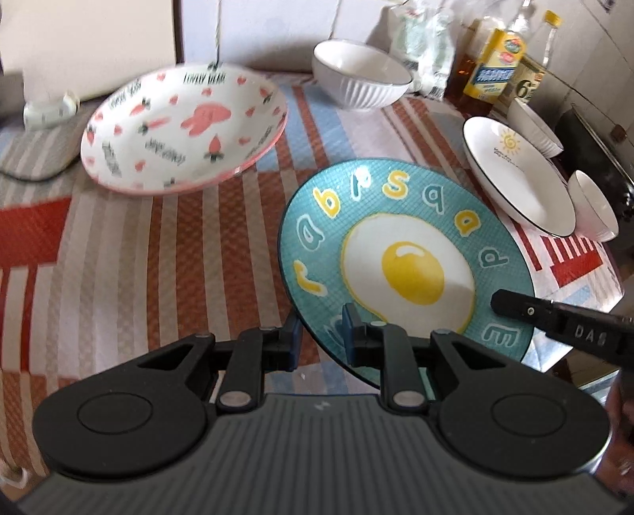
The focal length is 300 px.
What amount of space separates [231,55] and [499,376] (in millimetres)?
424

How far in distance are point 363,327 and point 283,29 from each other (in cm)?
37.7

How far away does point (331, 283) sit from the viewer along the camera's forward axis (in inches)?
7.50

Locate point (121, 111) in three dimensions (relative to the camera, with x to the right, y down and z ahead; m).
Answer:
(-0.208, -0.139, 0.235)

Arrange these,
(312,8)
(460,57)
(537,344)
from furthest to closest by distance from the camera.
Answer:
1. (460,57)
2. (312,8)
3. (537,344)

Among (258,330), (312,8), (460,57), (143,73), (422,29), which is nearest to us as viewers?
(258,330)

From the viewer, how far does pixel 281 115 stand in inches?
9.77

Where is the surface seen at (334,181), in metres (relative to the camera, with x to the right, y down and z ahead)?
(0.011, -0.048, 0.222)

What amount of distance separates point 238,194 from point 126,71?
0.766ft

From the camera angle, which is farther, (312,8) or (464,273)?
(312,8)

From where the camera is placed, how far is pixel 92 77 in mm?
234

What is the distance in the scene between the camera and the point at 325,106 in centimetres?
31.9

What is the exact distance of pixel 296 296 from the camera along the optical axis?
0.15 meters

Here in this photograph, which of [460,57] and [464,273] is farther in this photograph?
[460,57]

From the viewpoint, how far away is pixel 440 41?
331 mm

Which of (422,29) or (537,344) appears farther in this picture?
(422,29)

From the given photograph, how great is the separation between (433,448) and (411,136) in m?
0.34

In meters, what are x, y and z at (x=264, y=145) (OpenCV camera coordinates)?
(-0.044, -0.080, 0.227)

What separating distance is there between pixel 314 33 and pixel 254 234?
0.30 metres

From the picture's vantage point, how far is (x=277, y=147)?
0.874ft

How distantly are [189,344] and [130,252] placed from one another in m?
0.14

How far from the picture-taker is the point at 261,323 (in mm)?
183

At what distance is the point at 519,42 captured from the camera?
28.4 cm
